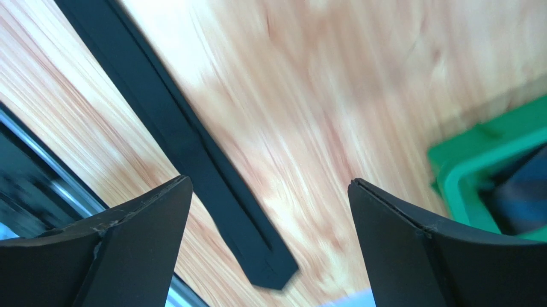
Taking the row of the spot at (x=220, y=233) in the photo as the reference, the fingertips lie above it.
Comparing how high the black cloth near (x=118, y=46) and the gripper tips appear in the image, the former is higher.
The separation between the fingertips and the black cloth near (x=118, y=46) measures 19.1 cm.
